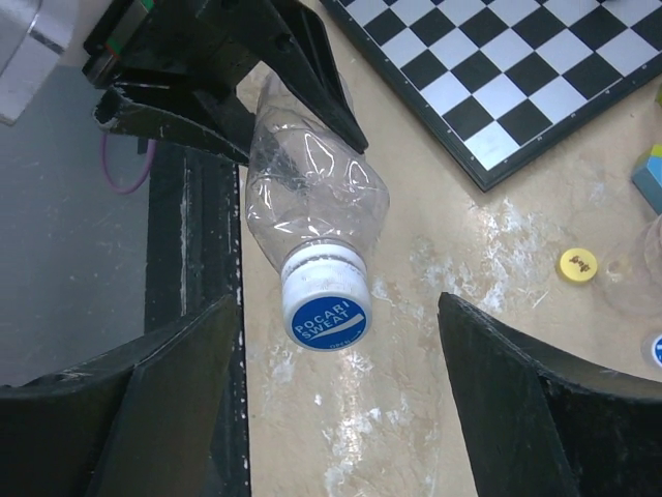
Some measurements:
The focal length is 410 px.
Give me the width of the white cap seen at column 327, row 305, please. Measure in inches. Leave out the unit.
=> 1.1
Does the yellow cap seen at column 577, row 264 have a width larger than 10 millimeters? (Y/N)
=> Y
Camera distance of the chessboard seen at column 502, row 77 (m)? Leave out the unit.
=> 0.382
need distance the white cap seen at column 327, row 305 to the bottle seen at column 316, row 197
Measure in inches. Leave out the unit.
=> 2.1
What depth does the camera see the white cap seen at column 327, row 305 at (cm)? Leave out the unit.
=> 12.9
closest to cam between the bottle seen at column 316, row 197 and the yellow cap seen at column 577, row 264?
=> bottle
